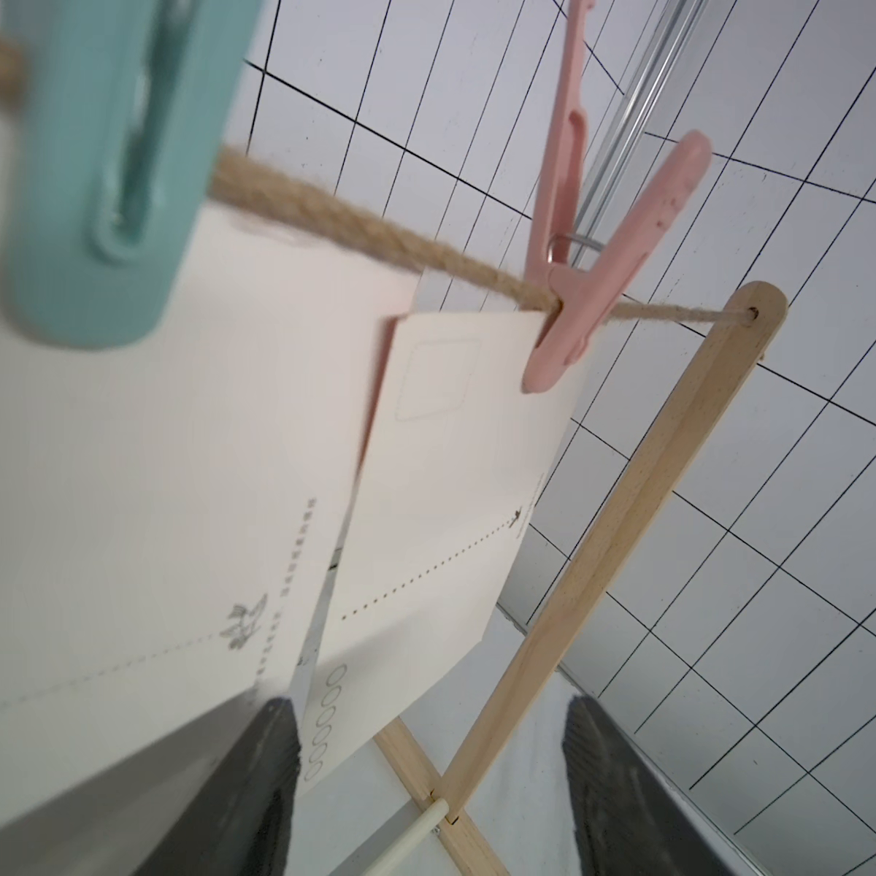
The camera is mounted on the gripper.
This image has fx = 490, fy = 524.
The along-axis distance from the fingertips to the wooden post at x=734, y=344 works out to 7.3 inches.
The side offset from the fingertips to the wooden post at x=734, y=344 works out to 6.5 inches right.
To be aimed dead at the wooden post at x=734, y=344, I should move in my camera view up.
